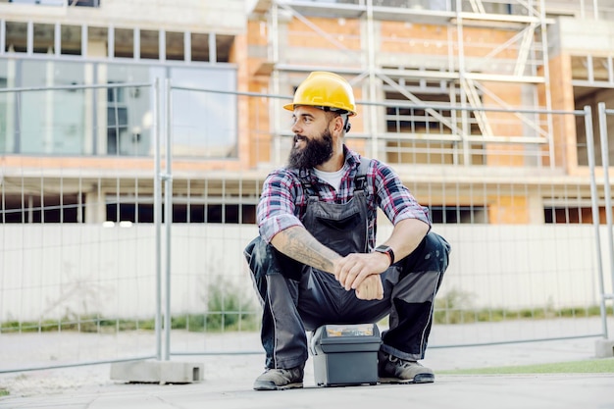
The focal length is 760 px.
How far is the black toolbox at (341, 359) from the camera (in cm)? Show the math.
Opposite edges: (309, 347), (380, 347)
Physical size: about 29.1 cm
Apparent size = 380 - 309 = 71 px
Depth = focal length * physical size / apparent size = 760 * 29.1 / 71 = 311.5 cm
